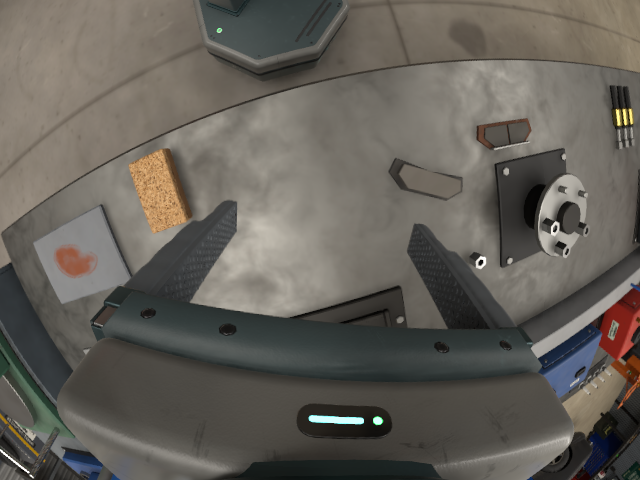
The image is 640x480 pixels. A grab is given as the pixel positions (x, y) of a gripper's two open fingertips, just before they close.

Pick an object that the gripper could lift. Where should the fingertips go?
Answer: [[503, 114], [509, 151]]

